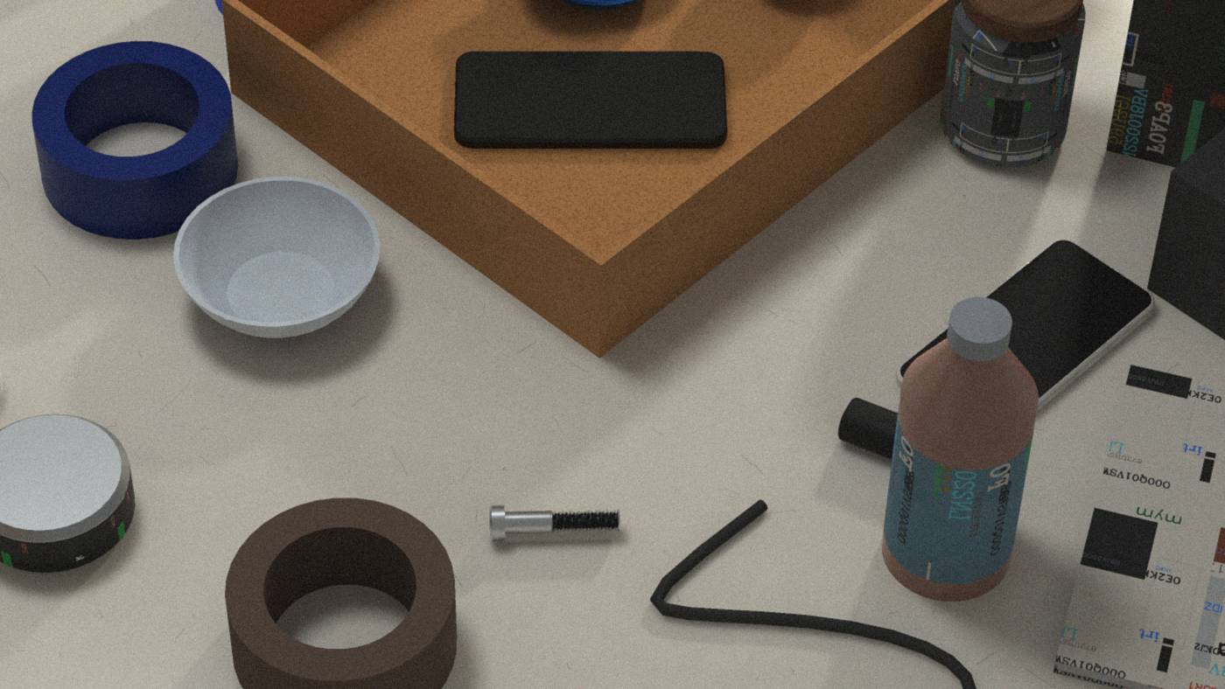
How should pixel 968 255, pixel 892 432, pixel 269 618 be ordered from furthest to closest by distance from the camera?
pixel 968 255 > pixel 892 432 > pixel 269 618

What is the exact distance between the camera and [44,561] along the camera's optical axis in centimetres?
163.8

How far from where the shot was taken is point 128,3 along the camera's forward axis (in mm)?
1938

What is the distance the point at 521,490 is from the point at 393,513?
0.10 metres

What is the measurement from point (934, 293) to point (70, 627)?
1.686 feet

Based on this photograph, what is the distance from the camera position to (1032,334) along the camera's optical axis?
1759 mm

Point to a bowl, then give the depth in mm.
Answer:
(276, 255), 1796 mm

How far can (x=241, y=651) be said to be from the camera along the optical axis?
1.57m

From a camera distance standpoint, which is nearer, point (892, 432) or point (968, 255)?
point (892, 432)

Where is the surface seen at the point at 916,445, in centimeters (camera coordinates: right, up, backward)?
(14.9, -5.0, -157.2)

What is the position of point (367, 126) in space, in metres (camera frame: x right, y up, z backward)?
(-0.138, 0.122, -1.794)

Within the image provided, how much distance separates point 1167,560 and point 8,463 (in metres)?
0.60

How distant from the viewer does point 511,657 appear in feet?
5.31

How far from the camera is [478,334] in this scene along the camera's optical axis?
1.76 m

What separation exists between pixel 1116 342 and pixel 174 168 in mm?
530

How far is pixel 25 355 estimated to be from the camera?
174.9 centimetres

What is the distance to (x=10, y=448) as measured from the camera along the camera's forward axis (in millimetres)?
1660

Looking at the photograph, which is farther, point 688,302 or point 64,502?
point 688,302
